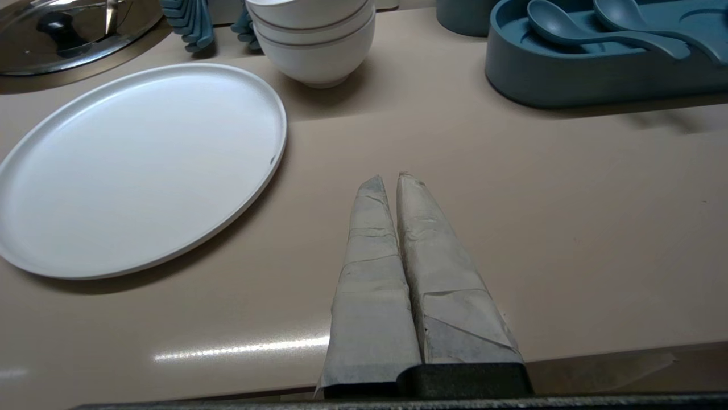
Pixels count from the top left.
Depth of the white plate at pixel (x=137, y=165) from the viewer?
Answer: approx. 322 millimeters
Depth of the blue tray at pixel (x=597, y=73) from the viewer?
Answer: approx. 297 millimeters
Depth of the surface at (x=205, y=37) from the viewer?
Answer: approx. 417 millimeters
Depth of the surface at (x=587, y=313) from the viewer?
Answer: approx. 222 millimeters
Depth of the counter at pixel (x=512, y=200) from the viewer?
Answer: approx. 277 millimeters
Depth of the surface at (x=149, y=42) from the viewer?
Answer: approx. 454 millimeters
